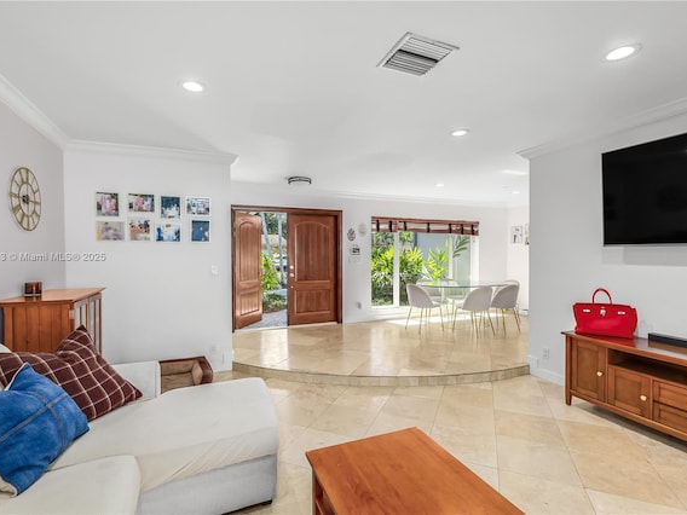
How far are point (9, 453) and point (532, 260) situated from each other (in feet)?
13.9

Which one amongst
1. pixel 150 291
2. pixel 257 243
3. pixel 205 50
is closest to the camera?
pixel 205 50

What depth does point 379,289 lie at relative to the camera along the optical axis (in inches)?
278

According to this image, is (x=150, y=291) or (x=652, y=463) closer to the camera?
(x=652, y=463)

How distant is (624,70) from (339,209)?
454cm

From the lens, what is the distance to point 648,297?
2928 mm

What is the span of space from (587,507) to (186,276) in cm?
370

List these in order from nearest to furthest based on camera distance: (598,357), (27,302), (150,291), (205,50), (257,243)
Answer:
(205,50) → (27,302) → (598,357) → (150,291) → (257,243)

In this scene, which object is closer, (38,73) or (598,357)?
(38,73)

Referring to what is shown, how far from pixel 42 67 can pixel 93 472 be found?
2.22 metres

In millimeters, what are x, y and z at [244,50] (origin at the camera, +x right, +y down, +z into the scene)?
(-533, -1119, 1941)

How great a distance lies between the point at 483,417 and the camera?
296 cm

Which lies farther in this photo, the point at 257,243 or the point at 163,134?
the point at 257,243

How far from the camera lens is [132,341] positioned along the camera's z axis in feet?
11.9

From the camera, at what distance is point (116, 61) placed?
2023 millimetres

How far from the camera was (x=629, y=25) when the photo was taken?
5.88 ft

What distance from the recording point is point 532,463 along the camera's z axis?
2.30 m

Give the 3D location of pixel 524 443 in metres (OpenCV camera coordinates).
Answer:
(1.26, 1.30, 2.55)

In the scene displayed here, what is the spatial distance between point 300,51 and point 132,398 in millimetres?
2269

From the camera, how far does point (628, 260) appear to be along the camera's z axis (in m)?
3.06

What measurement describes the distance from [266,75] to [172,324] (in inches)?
109

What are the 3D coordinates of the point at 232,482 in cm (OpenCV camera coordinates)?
(-56, 114, 182)

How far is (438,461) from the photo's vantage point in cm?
161
